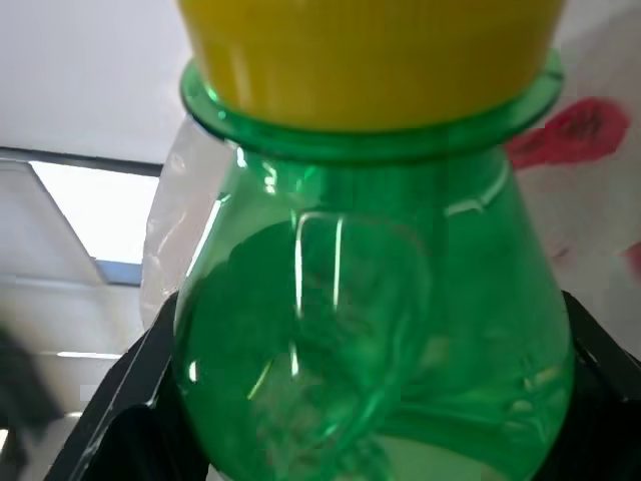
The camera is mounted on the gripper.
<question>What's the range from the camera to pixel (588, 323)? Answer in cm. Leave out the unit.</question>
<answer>7.4</answer>
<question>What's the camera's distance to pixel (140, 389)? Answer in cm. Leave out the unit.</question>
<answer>6.3</answer>
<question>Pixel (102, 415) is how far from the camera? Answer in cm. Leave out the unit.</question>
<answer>6.1</answer>
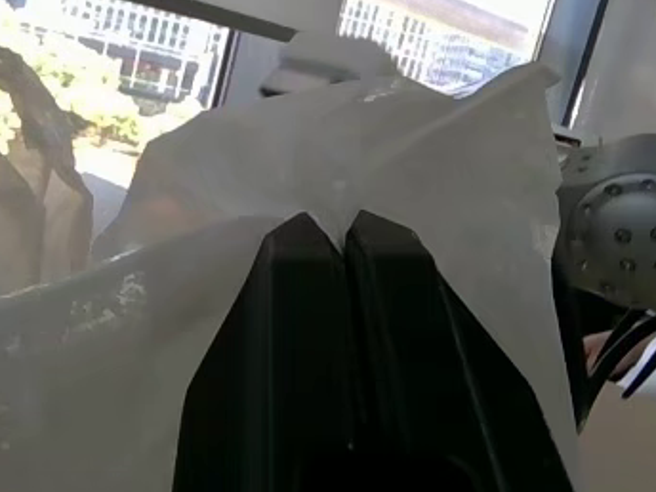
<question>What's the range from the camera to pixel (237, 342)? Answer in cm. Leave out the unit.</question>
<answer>7.3</answer>
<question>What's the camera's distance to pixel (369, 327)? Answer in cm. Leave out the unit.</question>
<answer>7.4</answer>
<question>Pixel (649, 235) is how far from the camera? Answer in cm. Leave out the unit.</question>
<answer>26.8</answer>
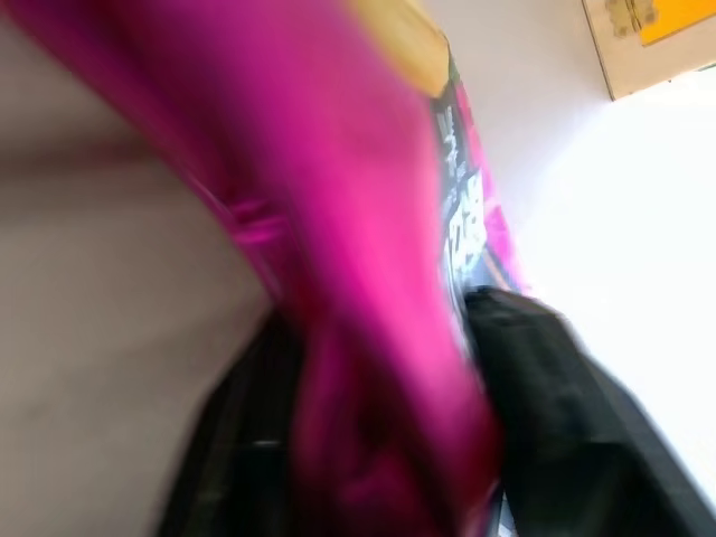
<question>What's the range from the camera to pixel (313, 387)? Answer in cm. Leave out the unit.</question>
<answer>6.1</answer>
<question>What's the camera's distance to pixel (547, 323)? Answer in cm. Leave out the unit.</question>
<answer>6.8</answer>
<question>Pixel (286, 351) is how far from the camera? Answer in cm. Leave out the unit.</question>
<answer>6.5</answer>
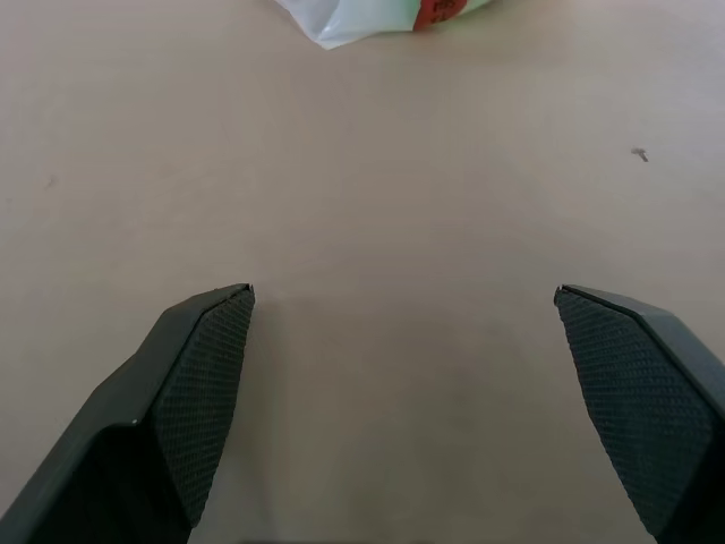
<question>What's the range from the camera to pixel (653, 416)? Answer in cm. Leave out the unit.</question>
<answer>6.7</answer>
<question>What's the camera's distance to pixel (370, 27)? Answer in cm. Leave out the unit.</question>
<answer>17.5</answer>
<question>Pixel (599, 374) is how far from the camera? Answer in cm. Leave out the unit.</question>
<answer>8.5</answer>
